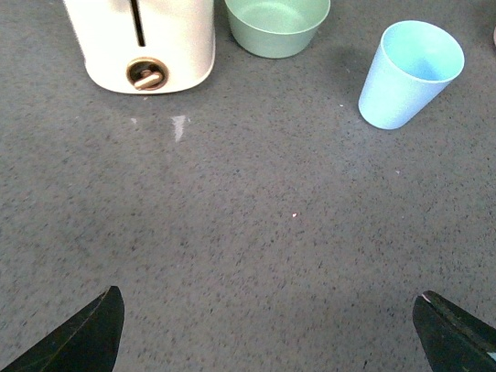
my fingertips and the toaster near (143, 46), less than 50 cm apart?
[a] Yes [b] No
a
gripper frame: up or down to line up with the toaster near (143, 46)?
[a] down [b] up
b
